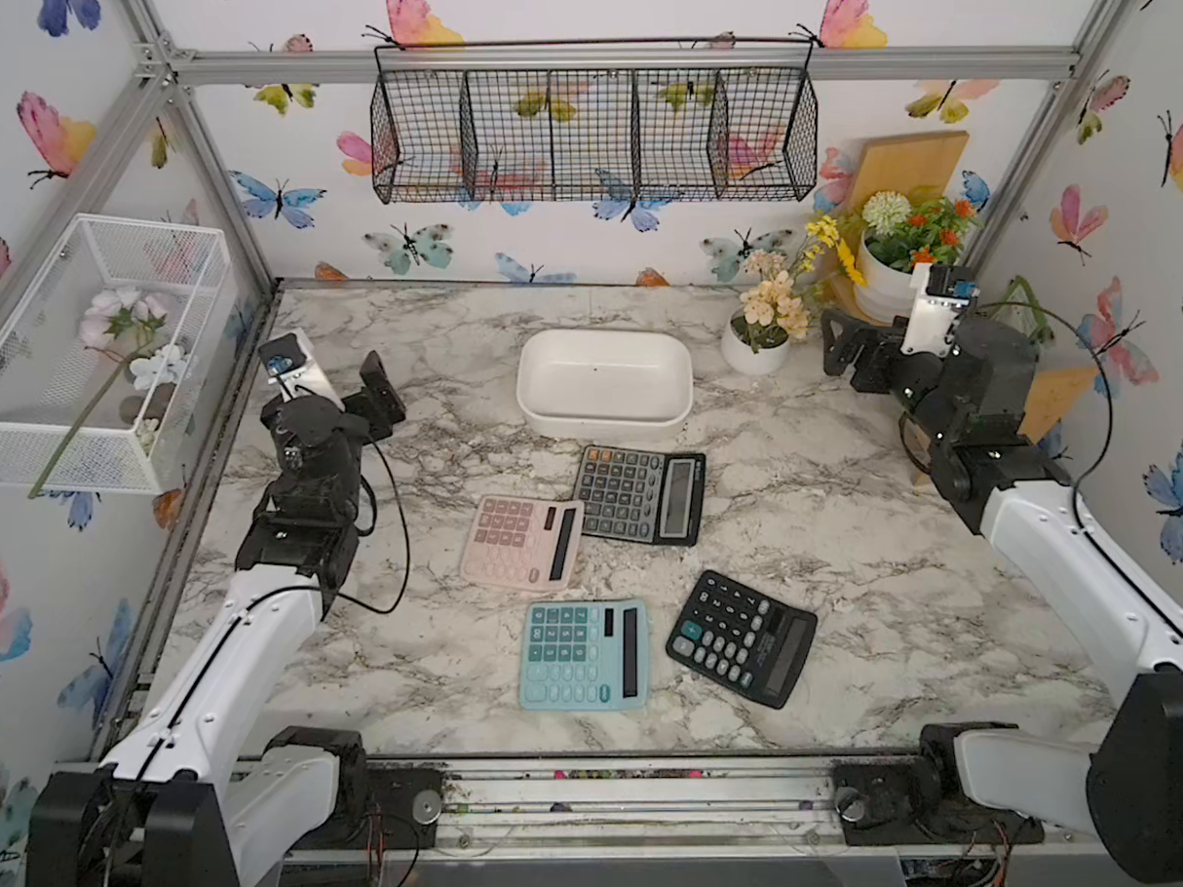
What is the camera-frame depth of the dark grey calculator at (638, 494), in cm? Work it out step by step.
Edges: (635, 539), (641, 449)
Real size: about 12.6 cm
Size in the image = sqrt((641 - 635)^2 + (539 - 449)^2) = 90 px
Focal length: about 730 px
Depth = focal length * real size / size in the image = 730 * 12.6 / 90 = 102.2 cm
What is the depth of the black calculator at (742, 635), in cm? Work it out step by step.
Edges: (684, 606), (801, 664)
Real size: about 14.2 cm
Size in the image = sqrt((801 - 684)^2 + (664 - 606)^2) = 131 px
Depth = focal length * real size / size in the image = 730 * 14.2 / 131 = 79.1 cm
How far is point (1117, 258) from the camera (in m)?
0.965
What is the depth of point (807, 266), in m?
0.996
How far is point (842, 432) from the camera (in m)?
1.059
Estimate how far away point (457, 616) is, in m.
0.884
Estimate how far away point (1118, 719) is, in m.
0.440
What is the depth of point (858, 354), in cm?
74.8
